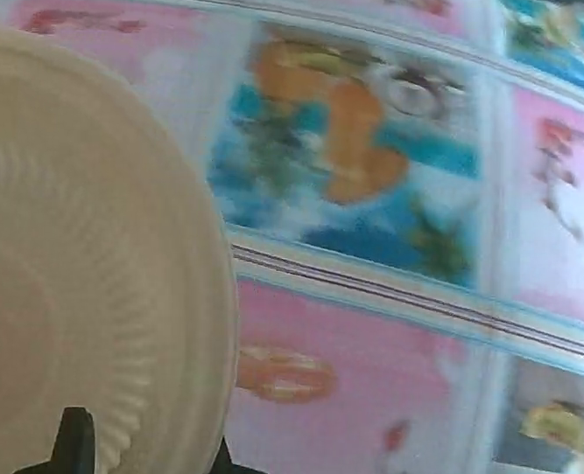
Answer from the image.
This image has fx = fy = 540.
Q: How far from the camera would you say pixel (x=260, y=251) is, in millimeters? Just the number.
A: 219
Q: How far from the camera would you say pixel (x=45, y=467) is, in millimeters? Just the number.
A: 83
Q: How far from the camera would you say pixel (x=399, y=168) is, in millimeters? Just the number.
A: 245
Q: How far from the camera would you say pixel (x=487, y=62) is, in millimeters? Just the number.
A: 284
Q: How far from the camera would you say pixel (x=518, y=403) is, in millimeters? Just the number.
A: 204
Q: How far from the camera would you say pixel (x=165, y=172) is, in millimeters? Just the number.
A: 107
